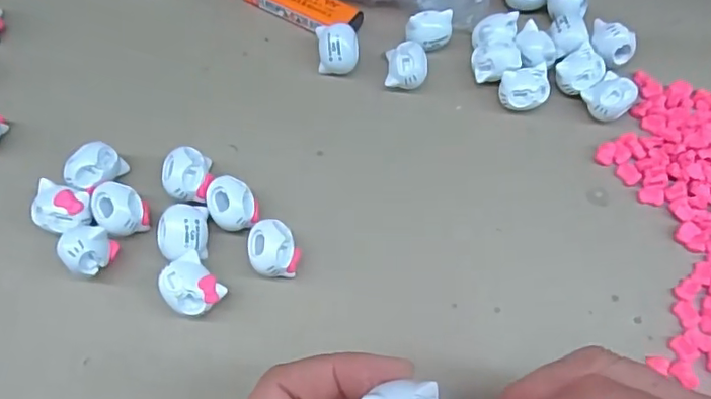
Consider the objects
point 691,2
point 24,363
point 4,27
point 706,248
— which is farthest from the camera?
point 691,2

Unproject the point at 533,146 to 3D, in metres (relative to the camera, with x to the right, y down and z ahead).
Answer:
(0.094, -0.028, 0.303)

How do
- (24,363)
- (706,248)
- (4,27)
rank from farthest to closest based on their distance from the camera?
(4,27), (706,248), (24,363)

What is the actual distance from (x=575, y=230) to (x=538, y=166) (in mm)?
38

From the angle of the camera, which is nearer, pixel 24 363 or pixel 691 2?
pixel 24 363

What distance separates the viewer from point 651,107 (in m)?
0.311

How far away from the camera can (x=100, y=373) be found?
24.9 centimetres

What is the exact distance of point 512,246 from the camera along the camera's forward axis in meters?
0.282

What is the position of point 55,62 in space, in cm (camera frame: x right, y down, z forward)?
(-16.6, -7.6, 32.0)

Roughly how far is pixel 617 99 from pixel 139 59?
0.259 meters

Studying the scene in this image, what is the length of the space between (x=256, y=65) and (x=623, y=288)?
0.221 metres

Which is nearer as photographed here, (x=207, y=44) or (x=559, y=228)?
(x=559, y=228)

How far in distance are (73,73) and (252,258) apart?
6.18 inches

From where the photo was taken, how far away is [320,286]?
0.886ft

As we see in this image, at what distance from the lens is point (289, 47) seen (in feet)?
1.068

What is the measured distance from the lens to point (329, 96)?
313 mm

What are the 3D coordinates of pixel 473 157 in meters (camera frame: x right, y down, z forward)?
(0.062, -0.022, 0.302)

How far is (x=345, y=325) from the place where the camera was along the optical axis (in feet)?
0.865

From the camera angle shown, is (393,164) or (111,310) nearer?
(111,310)

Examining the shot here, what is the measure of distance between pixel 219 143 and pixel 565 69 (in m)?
0.188

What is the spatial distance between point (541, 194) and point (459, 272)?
6.1cm

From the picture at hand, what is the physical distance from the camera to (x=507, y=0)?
13.61 inches

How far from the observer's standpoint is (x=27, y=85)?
312mm
